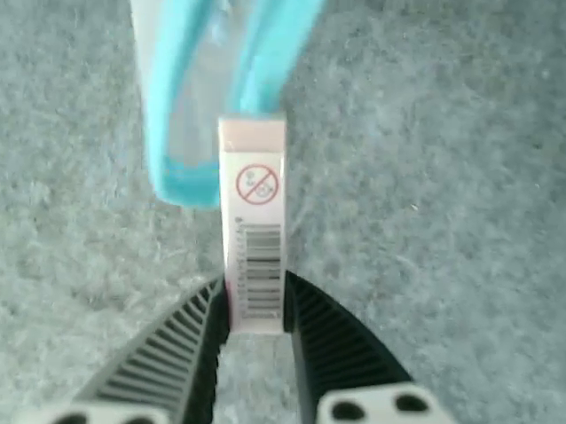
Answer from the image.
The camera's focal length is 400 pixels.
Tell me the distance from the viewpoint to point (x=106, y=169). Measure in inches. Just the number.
8.8
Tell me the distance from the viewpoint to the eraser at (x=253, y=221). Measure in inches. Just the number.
4.4
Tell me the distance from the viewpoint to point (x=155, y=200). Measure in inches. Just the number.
8.6
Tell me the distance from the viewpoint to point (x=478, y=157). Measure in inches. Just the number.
7.1
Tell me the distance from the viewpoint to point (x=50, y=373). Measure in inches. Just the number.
10.0
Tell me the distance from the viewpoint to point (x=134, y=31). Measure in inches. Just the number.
8.3
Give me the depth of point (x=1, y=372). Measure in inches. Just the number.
10.4
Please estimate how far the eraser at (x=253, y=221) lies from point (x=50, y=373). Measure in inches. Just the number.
8.8
